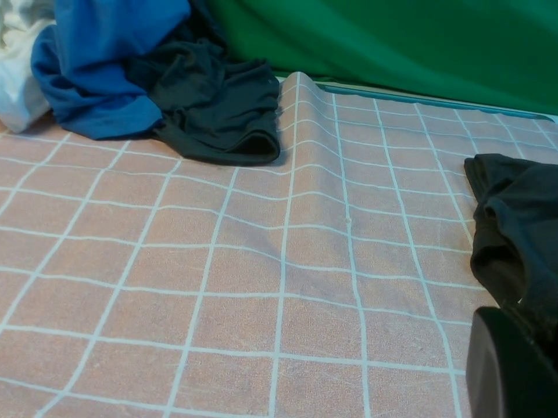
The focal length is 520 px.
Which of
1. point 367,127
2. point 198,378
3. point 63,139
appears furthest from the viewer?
point 367,127

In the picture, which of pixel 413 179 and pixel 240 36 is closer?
pixel 413 179

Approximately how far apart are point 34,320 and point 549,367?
0.27 m

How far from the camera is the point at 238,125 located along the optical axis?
502mm

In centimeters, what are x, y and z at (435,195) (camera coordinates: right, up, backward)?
(13.8, 1.2, -45.6)

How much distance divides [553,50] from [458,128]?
16.5 cm

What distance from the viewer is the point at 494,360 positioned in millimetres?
95

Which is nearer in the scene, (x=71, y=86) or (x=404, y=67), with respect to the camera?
(x=71, y=86)

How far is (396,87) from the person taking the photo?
0.66m

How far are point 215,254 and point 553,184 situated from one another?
281 millimetres

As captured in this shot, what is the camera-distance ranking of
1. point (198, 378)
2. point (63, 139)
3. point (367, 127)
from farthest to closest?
1. point (367, 127)
2. point (63, 139)
3. point (198, 378)

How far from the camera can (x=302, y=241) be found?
37.6cm

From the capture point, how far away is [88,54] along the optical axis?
0.47 meters

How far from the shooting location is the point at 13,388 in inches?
10.17

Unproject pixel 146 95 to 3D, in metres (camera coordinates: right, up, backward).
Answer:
(-0.125, 0.108, -0.510)

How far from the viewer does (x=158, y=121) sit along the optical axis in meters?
0.49

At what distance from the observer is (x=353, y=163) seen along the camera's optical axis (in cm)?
49.0

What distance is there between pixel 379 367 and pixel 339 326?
3.5cm

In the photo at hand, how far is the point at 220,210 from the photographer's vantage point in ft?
1.29

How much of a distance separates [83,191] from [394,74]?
41.0cm

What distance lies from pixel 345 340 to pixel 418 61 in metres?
0.44

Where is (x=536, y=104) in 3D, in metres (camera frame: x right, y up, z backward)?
(0.329, 0.134, -0.654)
